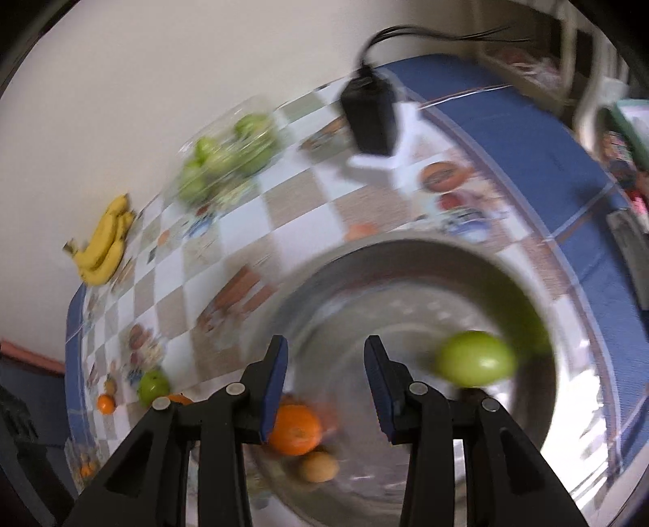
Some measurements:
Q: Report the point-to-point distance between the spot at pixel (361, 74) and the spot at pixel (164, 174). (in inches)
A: 16.7
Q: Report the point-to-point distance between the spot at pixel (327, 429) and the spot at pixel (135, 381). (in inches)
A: 11.6
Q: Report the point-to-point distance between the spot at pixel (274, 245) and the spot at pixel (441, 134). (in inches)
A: 9.0
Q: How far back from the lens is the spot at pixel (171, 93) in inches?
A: 10.4
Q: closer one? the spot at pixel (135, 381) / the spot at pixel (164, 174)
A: spot at pixel (135, 381)
